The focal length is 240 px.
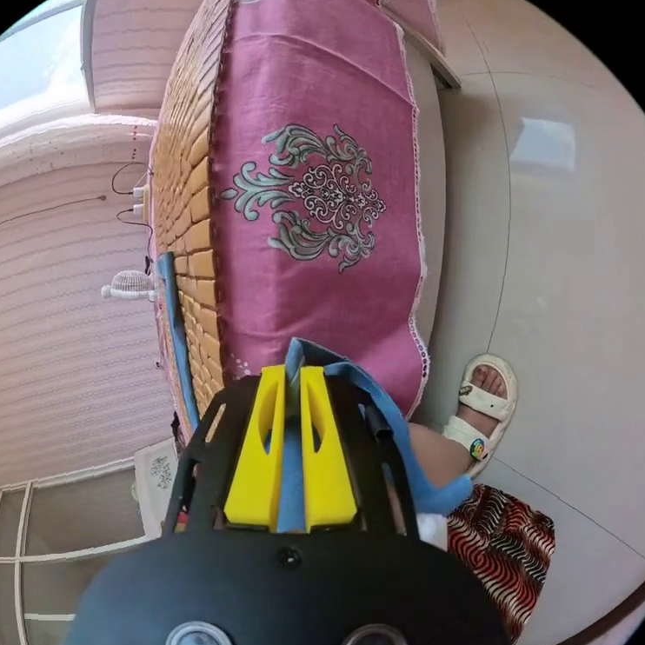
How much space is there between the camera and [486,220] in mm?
434

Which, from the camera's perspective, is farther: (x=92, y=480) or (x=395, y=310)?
(x=92, y=480)

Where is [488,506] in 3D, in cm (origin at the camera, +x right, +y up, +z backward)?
(37.5, -36.2, -35.8)

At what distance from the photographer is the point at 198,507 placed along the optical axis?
0.046 m

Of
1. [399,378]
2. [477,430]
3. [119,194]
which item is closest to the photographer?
[399,378]

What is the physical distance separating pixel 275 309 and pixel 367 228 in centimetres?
12.1

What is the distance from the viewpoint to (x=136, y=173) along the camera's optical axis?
137.1cm

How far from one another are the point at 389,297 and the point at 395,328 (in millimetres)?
42

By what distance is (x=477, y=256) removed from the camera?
0.462 metres

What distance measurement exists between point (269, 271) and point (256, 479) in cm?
14.5

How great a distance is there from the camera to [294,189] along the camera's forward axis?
17.1 cm

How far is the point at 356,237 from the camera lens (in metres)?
0.221

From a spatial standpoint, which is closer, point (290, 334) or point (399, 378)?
point (290, 334)

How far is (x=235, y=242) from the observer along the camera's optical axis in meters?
0.169

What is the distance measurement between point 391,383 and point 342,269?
0.476 feet

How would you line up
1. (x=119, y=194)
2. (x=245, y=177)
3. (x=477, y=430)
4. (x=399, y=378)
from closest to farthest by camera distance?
(x=245, y=177) → (x=399, y=378) → (x=477, y=430) → (x=119, y=194)

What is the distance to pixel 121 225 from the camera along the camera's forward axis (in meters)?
1.407

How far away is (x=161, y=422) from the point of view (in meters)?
1.862

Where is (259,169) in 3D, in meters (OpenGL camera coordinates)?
(-0.041, 0.112, -0.157)

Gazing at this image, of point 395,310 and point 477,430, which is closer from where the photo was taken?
point 395,310

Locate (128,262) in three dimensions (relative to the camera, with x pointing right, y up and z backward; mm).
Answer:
(-1470, 532, -1511)

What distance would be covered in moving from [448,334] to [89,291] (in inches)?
87.31

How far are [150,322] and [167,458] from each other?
48.40 inches
